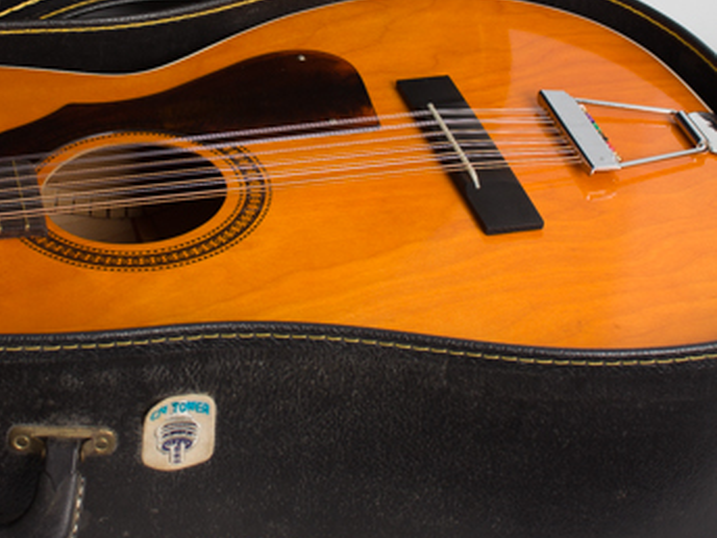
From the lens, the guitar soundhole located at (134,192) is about 80.3 centimetres away.
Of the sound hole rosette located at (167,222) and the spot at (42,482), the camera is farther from the sound hole rosette located at (167,222).
